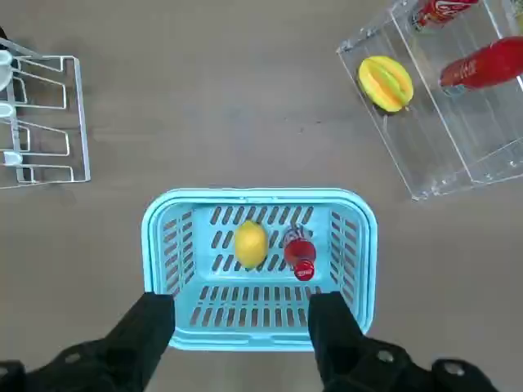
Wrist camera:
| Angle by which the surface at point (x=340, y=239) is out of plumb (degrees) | 6° |
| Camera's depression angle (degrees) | 83° |
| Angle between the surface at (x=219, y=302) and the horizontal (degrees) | 85° |
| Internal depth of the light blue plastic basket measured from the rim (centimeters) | 18.0 cm |
